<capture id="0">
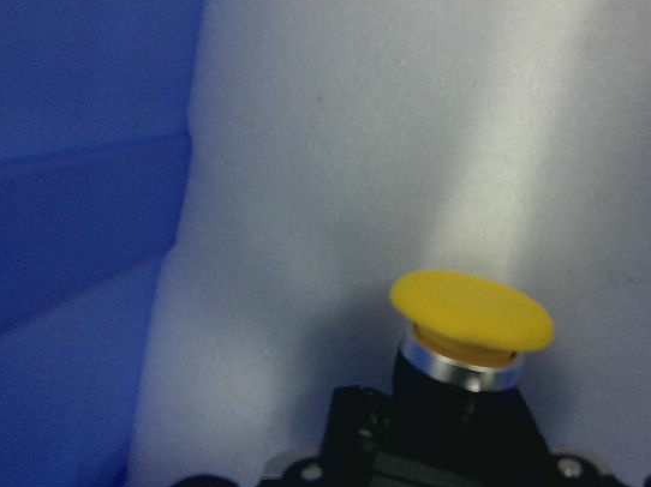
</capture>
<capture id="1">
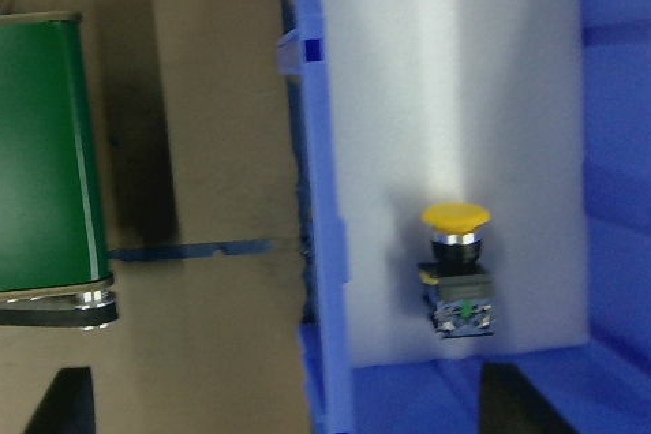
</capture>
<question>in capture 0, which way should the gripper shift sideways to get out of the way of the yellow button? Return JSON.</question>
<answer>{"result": "left"}</answer>
